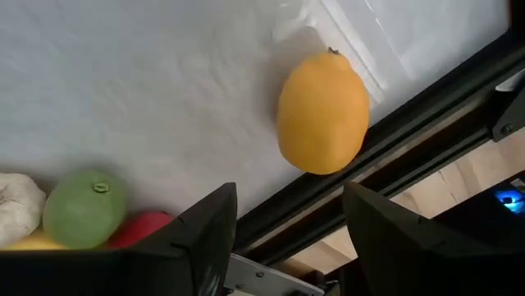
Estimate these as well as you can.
**Question:** What lateral offset do the fingertips have to make up to be aligned with the fruit @ <321, 113>?
**Answer:** Right by 0.020 metres.

**Question:** Along the approach direction, how far is the fruit @ <321, 113> past the fingertips?
**Answer:** Approx. 0.045 metres.

**Question:** Check the wrist cam and decide if the hand goes up or down to aim at the fruit @ <321, 113>.
**Answer:** Up.

